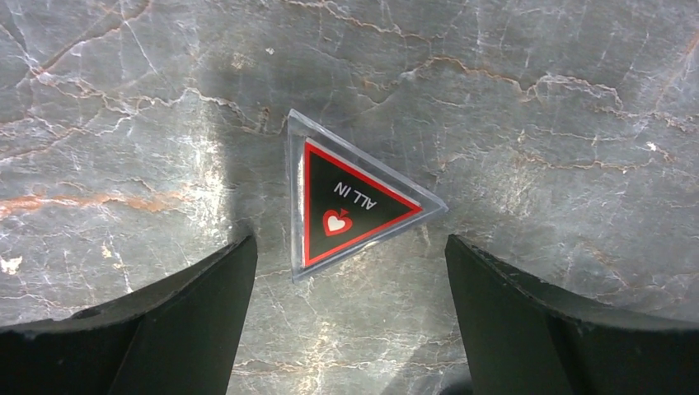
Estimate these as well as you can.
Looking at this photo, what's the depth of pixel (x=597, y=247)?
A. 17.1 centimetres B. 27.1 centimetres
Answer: A. 17.1 centimetres
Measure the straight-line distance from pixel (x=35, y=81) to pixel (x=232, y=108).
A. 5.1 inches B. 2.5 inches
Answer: B. 2.5 inches
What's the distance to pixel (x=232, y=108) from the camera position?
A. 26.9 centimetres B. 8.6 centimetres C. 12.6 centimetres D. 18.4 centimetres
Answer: C. 12.6 centimetres
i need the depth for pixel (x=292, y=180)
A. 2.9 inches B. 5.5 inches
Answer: B. 5.5 inches
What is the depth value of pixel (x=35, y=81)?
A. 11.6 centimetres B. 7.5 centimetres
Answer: A. 11.6 centimetres
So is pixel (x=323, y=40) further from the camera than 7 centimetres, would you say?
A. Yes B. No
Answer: A. Yes
